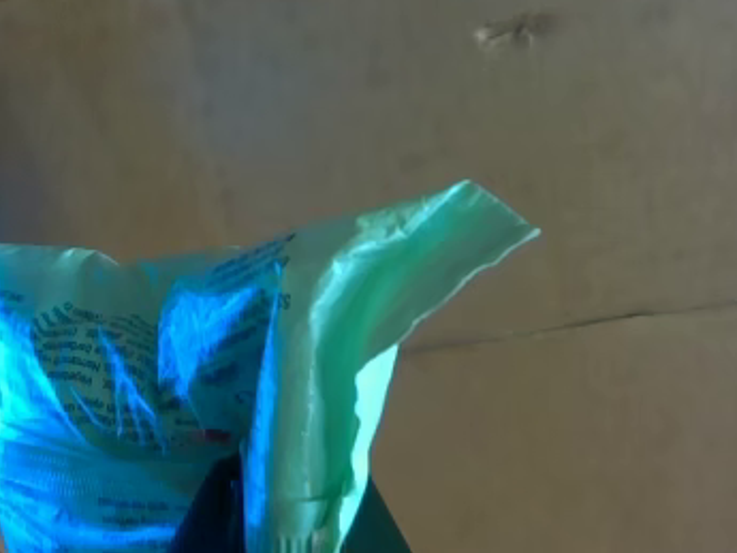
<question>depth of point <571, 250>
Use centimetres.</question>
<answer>About 23.3cm</answer>
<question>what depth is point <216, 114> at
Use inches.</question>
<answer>About 8.4in</answer>
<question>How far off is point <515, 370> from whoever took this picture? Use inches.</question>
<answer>About 10.2in</answer>
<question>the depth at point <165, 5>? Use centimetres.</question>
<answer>About 19.7cm</answer>
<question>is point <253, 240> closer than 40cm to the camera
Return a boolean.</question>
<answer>True</answer>
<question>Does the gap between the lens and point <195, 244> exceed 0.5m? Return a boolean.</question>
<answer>False</answer>
